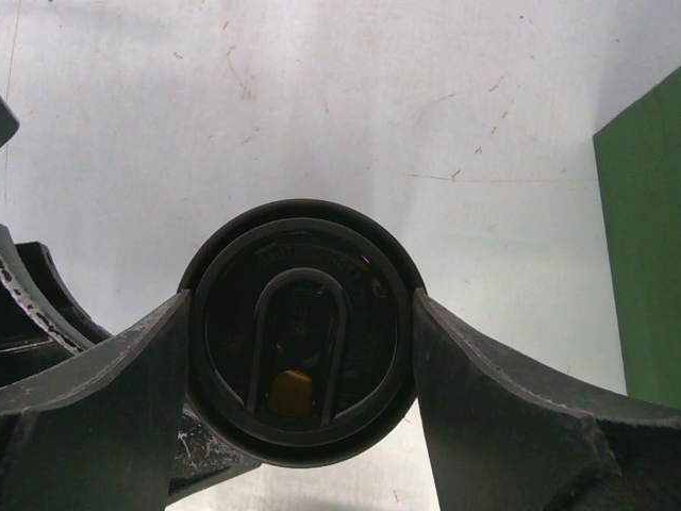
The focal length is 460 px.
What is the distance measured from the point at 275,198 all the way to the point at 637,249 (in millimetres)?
196

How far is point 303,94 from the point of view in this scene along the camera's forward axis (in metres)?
0.29

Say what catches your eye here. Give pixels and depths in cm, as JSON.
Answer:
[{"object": "round lid", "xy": [299, 331], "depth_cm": 14.5}]

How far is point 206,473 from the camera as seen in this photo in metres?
0.15

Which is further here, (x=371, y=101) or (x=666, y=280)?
(x=371, y=101)

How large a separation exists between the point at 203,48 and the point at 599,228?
266 mm

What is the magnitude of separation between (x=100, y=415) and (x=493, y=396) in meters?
0.07

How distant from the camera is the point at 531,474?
0.07 meters

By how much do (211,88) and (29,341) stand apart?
0.679 ft

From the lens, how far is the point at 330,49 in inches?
11.42

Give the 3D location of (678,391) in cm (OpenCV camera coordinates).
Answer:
(15.0, 6.0, 21.4)

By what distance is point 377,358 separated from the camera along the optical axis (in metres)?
0.15

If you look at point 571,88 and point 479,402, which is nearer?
point 479,402

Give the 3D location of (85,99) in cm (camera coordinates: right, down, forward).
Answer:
(-17.0, -10.4, 29.2)

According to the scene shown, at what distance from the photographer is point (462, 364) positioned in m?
0.10

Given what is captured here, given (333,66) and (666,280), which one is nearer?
(666,280)

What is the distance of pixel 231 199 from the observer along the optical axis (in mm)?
279

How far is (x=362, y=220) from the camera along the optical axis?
0.501 ft
